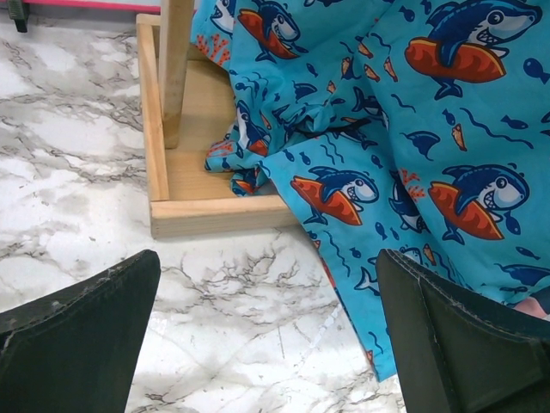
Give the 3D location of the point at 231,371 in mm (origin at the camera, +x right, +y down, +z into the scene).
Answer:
(-39, 148, 333)

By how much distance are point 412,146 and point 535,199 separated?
0.105 meters

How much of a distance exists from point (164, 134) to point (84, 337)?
0.998 feet

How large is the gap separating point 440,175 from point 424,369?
0.251 metres

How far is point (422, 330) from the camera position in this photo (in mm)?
100

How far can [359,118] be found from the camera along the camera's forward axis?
1.276ft

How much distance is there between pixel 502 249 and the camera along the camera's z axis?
28.3 cm

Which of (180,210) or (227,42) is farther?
(227,42)

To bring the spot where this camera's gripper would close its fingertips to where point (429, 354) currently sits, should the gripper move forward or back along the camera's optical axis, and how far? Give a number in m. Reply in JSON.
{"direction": "back", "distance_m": 0.053}

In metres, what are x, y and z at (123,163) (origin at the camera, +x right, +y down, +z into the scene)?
(-0.154, -0.043, 0.383)

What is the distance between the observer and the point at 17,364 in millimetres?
70

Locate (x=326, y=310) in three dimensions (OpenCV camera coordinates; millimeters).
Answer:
(53, 107, 382)

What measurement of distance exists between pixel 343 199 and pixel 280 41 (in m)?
0.176

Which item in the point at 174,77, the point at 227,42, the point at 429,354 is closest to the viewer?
the point at 429,354

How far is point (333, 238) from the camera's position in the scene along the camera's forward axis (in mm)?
380

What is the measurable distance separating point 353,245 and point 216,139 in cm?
19.1

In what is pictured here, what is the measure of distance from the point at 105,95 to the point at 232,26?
6.29 inches

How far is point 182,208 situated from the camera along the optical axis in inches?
12.81

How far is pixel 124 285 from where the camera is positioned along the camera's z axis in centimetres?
11.6

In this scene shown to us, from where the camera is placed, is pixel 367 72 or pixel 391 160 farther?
pixel 391 160

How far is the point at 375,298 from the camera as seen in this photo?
39.1cm

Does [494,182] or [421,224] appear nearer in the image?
[494,182]

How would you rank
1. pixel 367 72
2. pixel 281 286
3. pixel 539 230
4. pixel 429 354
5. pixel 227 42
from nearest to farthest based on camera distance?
pixel 429 354
pixel 539 230
pixel 367 72
pixel 281 286
pixel 227 42

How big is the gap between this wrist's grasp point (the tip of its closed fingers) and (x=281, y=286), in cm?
23.8

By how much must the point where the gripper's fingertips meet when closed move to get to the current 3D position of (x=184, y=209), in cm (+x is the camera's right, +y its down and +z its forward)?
(-7.7, -1.8, 17.6)

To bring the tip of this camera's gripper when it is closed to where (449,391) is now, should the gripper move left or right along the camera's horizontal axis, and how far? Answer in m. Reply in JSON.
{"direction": "right", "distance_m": 0.043}

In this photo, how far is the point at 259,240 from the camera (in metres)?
0.391
